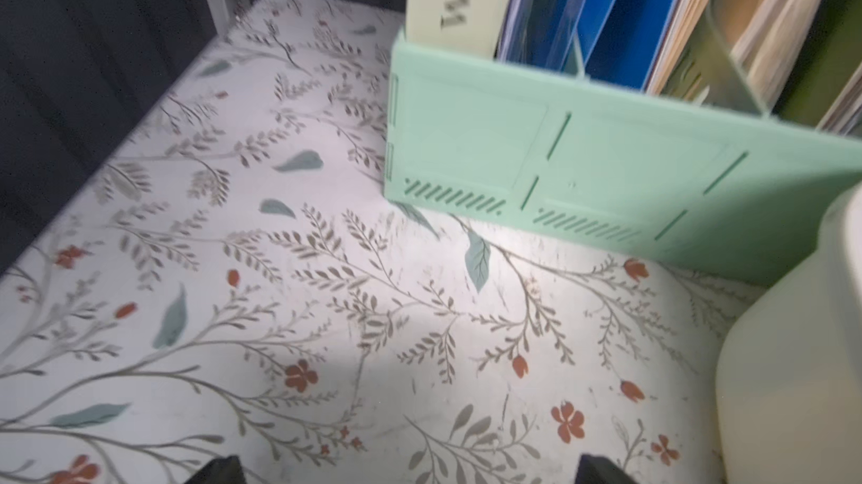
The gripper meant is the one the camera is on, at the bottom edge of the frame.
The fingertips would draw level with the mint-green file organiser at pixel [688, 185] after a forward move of 112 millimetres.
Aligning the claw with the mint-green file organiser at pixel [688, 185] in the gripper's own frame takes 140 millimetres right and 45 millimetres up.
